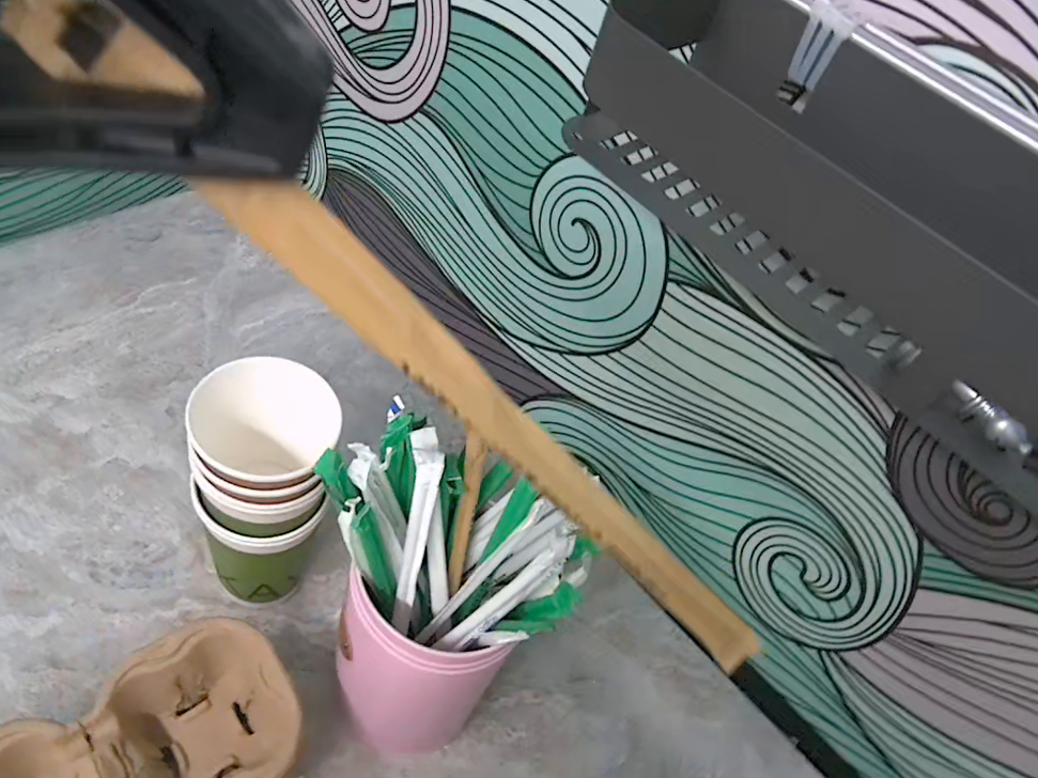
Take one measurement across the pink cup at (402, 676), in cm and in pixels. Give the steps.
Physical size ≈ 8.6 cm
Opposite edges: (339, 647), (472, 708)
Size in the image = √((472 − 339)² + (708 − 647)²) = 146 px
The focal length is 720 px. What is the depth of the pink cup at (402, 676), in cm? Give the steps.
Distance from the camera = focal length × physical size / size in the image = 720 × 8.6 / 146 = 42.4 cm
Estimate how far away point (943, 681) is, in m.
0.501
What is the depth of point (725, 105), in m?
0.294
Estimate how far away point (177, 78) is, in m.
0.097
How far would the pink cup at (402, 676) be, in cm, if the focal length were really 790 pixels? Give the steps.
Distance from the camera = focal length × physical size / size in the image = 790 × 8.6 / 146 = 46.5 cm
